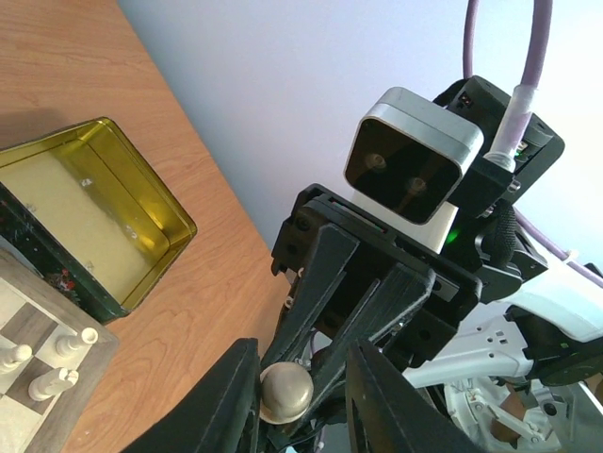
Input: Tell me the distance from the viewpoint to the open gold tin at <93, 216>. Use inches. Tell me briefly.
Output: Around 15.8 inches.
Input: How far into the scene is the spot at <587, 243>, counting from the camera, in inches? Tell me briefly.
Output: That's 24.5 inches.
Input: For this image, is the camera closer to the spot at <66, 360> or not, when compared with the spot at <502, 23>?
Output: Yes
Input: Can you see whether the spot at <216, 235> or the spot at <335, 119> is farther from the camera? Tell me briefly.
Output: The spot at <335, 119> sits farther back.
